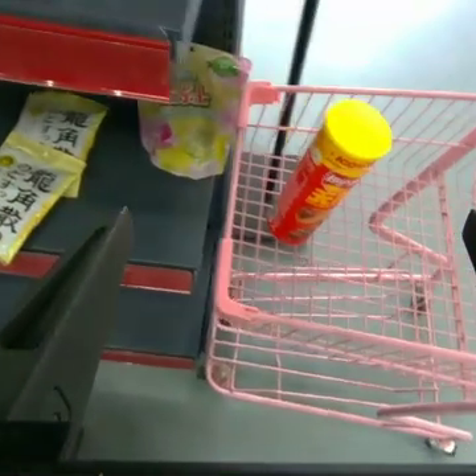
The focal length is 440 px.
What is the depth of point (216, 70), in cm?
59.4
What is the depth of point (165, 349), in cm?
97.4
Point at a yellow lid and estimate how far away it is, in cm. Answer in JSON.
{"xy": [357, 126], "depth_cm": 41.8}
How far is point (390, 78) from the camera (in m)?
1.689
